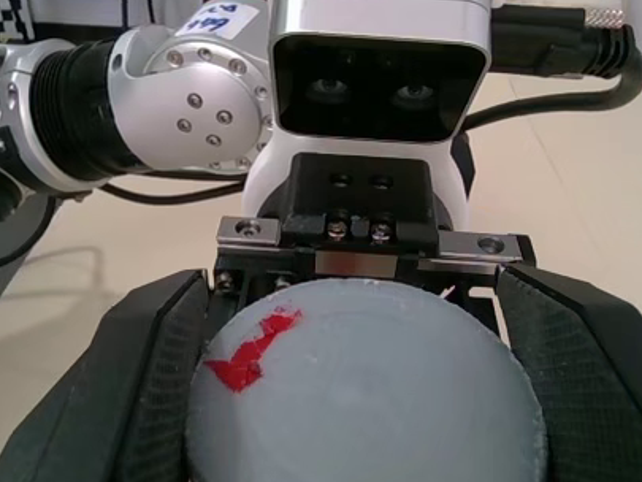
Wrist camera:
Could you estimate how much farther the spot at pixel (436,140) is from the camera than the spot at pixel (639,376)? Roughly is fine. 8 centimetres
I'd like the distance from the camera to the spot at pixel (438,317). Roughly is fine. 9 centimetres
How far away from the viewer does the grey ribbed lid at (365,436) sit? Roughly is fine. 8 centimetres
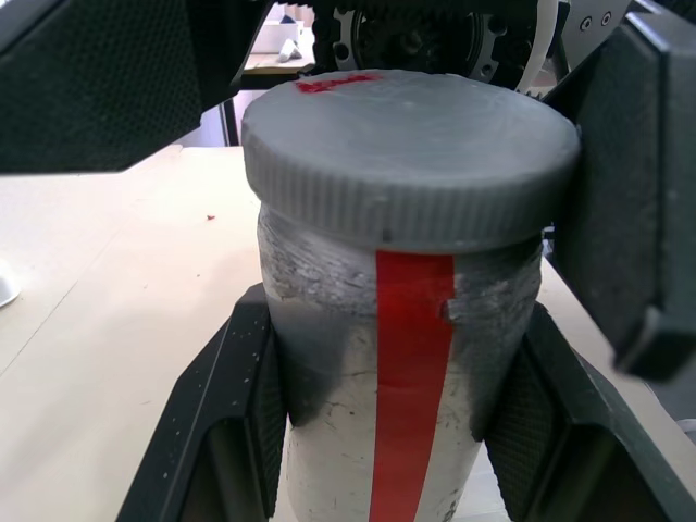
I'd like the distance from the camera to the jar at (327,436). Roughly is fine. 7 centimetres
How far away from the viewer does the spot at pixel (401,492) sit? Roughly is fine. 8 centimetres
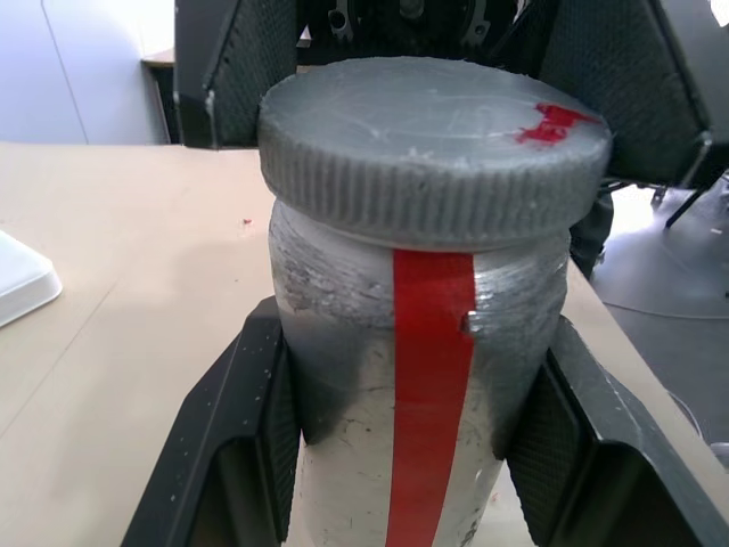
I'd like the distance from the camera to the spot at pixel (456,470). Roughly is fine. 7 centimetres
How far away from the viewer does the spot at pixel (431,89) sit? Roughly is fine. 7 centimetres
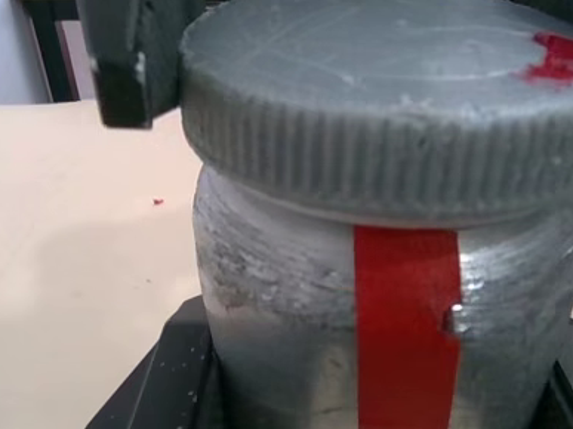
I'd like the distance from the camera to the jar at (400,354). Roughly is fine. 5 centimetres
How far away from the viewer does the spot at pixel (126,423) sit? Roughly is fine. 6 centimetres
